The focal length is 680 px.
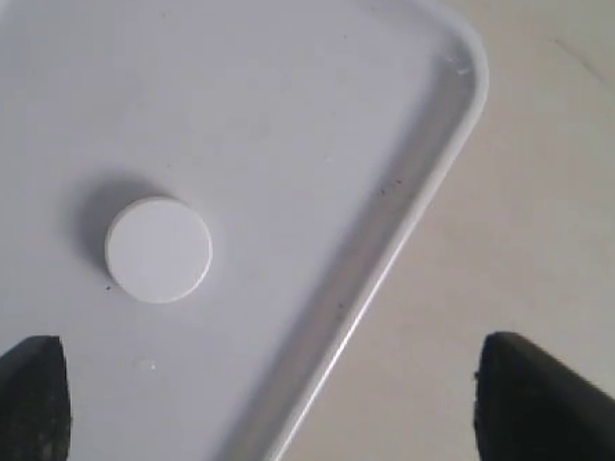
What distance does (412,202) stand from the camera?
0.28 meters

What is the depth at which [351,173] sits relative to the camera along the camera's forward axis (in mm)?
279

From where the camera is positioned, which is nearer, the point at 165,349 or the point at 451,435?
the point at 165,349

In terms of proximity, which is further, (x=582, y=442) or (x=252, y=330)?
(x=252, y=330)

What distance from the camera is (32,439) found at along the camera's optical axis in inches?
4.05

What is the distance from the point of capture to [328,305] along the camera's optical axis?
27.7 centimetres

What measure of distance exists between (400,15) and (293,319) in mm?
132

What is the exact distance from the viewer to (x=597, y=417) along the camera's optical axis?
0.300 ft

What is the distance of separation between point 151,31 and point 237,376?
0.14 meters

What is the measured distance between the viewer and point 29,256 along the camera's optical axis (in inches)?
9.98

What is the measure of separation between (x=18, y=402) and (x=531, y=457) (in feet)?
0.24

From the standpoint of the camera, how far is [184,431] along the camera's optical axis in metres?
0.27

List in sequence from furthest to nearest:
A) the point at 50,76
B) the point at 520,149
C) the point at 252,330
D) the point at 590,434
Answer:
the point at 520,149, the point at 252,330, the point at 50,76, the point at 590,434

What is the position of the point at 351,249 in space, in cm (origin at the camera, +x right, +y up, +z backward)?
(1.8, -0.8, -27.9)

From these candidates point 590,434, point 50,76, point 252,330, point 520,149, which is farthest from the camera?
point 520,149

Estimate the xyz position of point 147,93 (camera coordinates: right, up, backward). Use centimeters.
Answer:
(-6.2, 5.4, -26.0)

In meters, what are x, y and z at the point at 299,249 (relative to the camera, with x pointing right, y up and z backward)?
(-0.003, -0.008, -0.276)

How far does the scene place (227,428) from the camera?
0.27 metres

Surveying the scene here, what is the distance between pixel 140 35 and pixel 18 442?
19.4 centimetres

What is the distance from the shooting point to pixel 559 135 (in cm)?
30.0

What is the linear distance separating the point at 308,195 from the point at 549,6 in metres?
0.13

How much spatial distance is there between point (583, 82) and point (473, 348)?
0.409 feet

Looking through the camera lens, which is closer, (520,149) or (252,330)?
(252,330)
